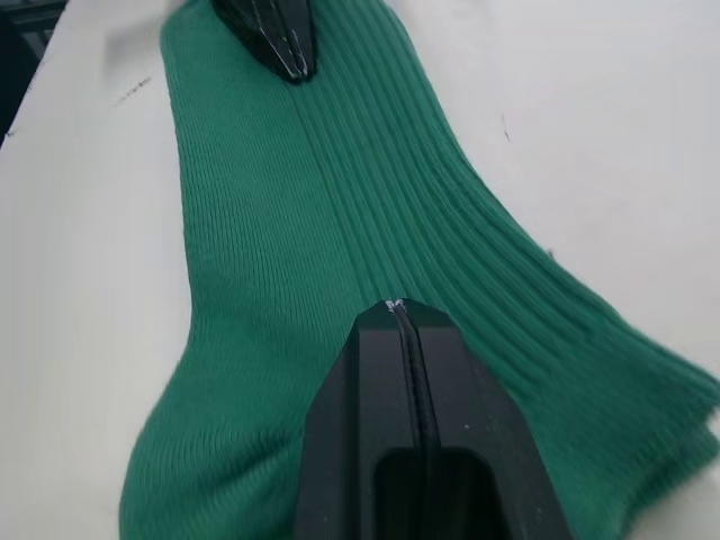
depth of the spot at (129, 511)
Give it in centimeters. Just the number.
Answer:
8
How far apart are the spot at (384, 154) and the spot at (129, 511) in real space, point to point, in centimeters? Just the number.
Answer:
10
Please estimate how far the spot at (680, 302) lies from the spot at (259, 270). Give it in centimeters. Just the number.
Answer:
9
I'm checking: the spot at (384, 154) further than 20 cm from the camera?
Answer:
No.
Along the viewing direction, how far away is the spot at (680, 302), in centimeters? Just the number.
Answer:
9
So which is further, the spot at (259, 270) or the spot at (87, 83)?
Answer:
spot at (87, 83)
